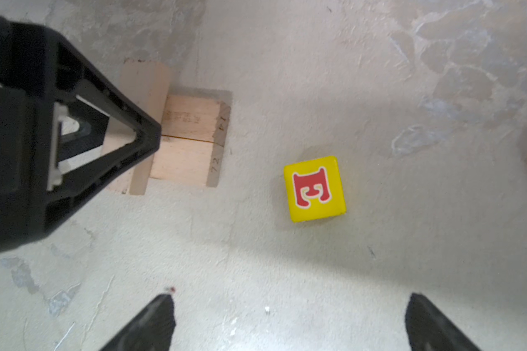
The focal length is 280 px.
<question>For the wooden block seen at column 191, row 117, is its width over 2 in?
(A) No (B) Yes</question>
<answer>(A) No</answer>
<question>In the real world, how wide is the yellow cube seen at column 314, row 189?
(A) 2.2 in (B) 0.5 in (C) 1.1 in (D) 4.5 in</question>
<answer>(C) 1.1 in</answer>
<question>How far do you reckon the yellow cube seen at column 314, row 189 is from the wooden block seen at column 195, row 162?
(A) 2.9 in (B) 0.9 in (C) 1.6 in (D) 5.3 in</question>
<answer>(A) 2.9 in</answer>
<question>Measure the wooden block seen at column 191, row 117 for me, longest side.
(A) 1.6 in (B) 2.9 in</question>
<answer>(A) 1.6 in</answer>
